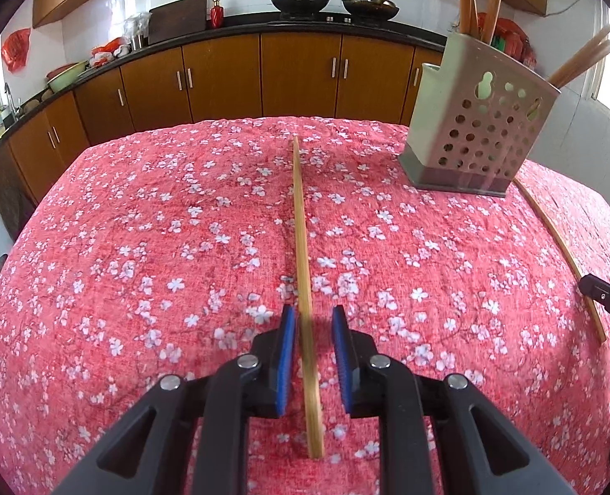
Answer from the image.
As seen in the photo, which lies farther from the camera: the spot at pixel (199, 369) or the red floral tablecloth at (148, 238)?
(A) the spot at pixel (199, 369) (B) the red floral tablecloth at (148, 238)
(B) the red floral tablecloth at (148, 238)
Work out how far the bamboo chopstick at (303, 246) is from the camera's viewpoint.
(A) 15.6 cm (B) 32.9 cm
(A) 15.6 cm
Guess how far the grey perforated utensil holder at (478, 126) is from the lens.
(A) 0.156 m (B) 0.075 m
(A) 0.156 m
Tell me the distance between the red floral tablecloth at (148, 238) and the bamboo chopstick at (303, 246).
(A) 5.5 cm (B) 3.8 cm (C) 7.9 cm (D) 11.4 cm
(D) 11.4 cm
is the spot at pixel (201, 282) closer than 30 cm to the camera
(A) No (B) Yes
(B) Yes
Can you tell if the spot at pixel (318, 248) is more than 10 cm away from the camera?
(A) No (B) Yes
(B) Yes
